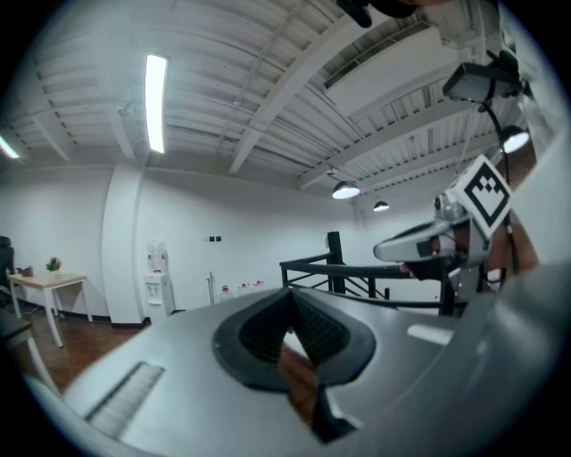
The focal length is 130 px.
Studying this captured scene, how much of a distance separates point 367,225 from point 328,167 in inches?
154.22

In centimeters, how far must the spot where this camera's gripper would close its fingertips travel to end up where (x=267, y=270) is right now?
264.4

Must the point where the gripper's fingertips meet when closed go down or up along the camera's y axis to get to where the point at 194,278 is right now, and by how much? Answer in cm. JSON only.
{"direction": "down", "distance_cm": 77.1}

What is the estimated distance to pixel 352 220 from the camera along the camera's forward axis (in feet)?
17.338

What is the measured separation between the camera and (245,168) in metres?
2.596

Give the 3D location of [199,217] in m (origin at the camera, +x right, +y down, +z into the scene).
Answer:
(-1.431, -0.146, 2.007)

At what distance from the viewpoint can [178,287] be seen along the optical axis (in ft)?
5.334

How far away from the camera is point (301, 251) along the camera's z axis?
3.221 meters

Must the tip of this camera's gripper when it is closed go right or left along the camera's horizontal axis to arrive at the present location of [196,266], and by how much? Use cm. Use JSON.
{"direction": "left", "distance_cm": 141.8}

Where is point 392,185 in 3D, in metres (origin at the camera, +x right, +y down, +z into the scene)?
(4.084, -1.567, 4.214)

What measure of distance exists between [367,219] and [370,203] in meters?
0.731

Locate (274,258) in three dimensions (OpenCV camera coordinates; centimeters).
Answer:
(-22.9, 67.5, 273.7)

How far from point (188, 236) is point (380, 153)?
4154mm

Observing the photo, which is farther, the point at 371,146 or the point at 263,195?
the point at 263,195

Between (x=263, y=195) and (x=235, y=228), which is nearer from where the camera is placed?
(x=235, y=228)

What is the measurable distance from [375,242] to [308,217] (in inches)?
138.83

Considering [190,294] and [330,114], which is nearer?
[330,114]

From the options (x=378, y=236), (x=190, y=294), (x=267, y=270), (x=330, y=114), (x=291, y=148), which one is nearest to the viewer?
(x=330, y=114)

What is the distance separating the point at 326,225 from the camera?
4.020 meters

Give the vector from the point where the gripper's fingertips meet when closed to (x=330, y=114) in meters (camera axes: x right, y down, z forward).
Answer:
(0.638, -1.648, 1.424)

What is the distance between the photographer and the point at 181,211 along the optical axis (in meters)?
1.837

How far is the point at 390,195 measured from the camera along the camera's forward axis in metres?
4.299

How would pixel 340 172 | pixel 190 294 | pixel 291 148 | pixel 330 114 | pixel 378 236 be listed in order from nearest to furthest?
pixel 330 114 < pixel 190 294 < pixel 291 148 < pixel 340 172 < pixel 378 236

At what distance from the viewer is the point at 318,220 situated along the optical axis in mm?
3813

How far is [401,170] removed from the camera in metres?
2.824

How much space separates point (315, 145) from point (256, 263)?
2484 millimetres

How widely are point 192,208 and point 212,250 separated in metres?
0.781
